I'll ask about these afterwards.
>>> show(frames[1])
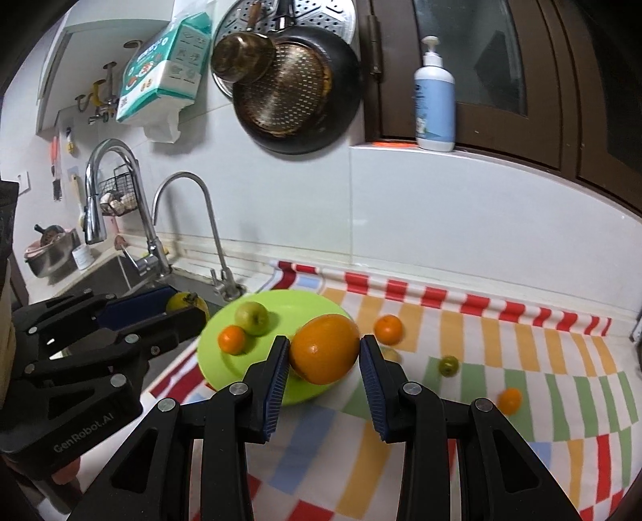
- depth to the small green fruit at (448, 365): 261 millimeters
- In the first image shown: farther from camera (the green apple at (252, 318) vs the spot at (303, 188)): The spot at (303, 188)
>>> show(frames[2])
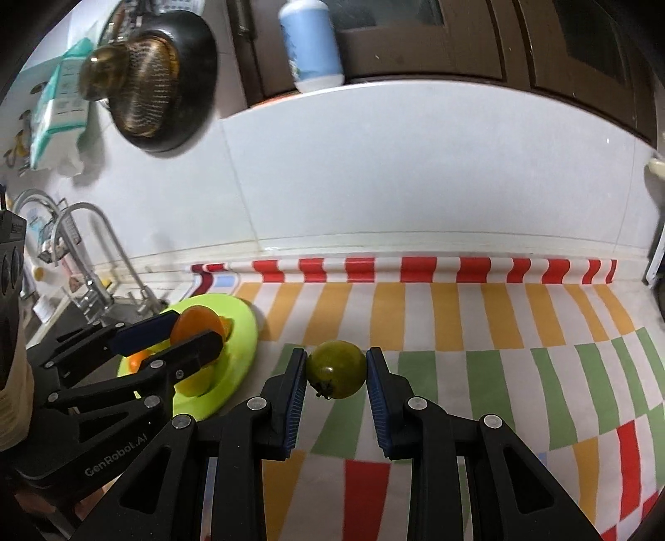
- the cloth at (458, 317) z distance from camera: 267 millimeters
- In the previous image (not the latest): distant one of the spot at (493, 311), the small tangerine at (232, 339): The spot at (493, 311)
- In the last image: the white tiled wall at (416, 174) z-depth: 261 millimeters
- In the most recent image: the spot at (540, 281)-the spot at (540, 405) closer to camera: The spot at (540, 405)
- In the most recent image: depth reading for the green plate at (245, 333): 280 millimeters
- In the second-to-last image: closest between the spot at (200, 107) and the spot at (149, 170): The spot at (200, 107)
